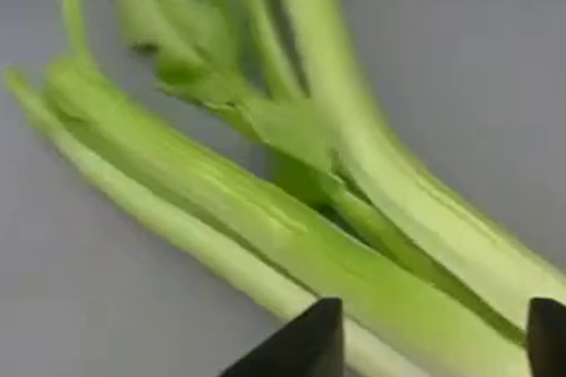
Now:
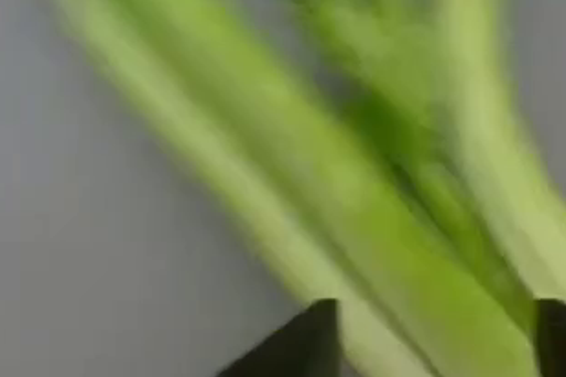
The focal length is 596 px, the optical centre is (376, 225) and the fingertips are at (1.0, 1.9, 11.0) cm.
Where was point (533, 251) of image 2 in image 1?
[445, 244]
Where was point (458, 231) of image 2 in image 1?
[385, 244]
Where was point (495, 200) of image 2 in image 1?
[398, 210]
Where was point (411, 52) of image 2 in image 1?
[301, 116]
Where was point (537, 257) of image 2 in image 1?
[451, 248]
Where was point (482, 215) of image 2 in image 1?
[395, 225]
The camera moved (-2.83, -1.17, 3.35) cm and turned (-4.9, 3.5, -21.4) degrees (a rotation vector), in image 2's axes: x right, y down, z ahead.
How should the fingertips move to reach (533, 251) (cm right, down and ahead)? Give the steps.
Match in image 1: (445, 244)
Lens distortion: small
Corrected for the turn = (445, 244) rotated by (4.9, -3.5, 21.4) degrees = (407, 211)
Shift in x = 407 - 533 = -126 px
Pixels from centre = 407 - 376 = 31 px
Depth = (focal length · move right - pixels from centre · move ahead) / shift = (596 · (-2.83) - 31 · 3.35) / (-126) = (-1686.68 - 103.85) / (-126) = -1790.53 / (-126) = 14.2 cm
Right of the camera = (x - centre x) · depth / focal length = (533 - 376) · 14.2 / 596 = 3.7 cm
Down from the camera = (y - centre y) · depth / focal length = (251 - 225) · 14.2 / 596 = 0.6 cm
From the fingertips = (right, down, depth) - fingertips = (3.7, 0.6, 14.2) - (1.0, 1.9, 11.0) = (2.7, -1.3, 3.2) cm
Would closing now pinch that exact spot? no
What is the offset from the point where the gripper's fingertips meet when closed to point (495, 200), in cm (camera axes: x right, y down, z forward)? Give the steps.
Match in image 1: (398, 210)
Lens distortion: small
Corrected for the turn = (398, 210) rotated by (4.9, -3.5, 21.4) degrees = (376, 162)
Shift in x = 376 - 495 = -119 px
Pixels from centre = 376 - 376 = 0 px
Depth = (focal length · move right - pixels from centre · move ahead) / shift = (596 · (-2.83) - 0 · 3.35) / (-119) = (-1686.68 - 0) / (-119) = -1686.68 / (-119) = 14.2 cm
Right of the camera = (x - centre x) · depth / focal length = (495 - 376) · 14.2 / 596 = 2.8 cm
Down from the camera = (y - centre y) · depth / focal length = (200 - 225) · 14.2 / 596 = -0.6 cm
From the fingertips = (right, down, depth) - fingertips = (2.8, -0.6, 14.2) - (1.0, 1.9, 11.0) = (1.8, -2.5, 3.2) cm
Would closing now pinch that exact spot? no
